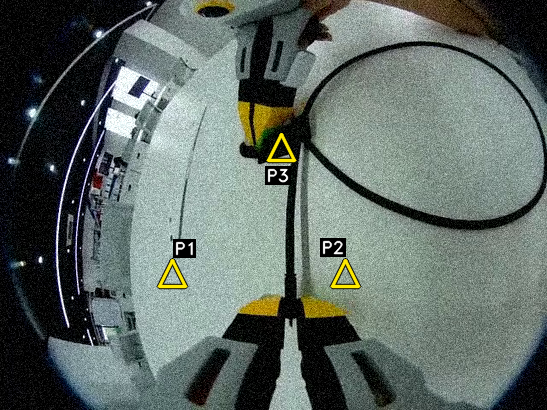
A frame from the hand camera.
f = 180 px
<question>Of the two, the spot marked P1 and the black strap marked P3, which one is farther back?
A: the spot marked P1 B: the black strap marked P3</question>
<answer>A</answer>
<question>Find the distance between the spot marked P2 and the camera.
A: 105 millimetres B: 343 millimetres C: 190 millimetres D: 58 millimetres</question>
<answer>A</answer>
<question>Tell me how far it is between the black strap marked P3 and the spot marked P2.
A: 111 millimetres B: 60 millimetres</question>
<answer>A</answer>
